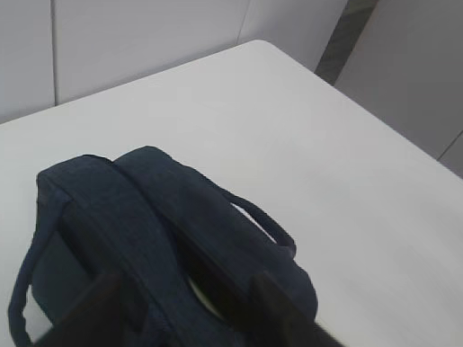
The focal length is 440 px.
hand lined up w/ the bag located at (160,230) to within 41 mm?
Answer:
No
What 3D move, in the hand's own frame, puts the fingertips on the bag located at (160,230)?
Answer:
16 mm to the left, 65 mm down, 183 mm forward
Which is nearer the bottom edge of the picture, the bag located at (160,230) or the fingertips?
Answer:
The fingertips
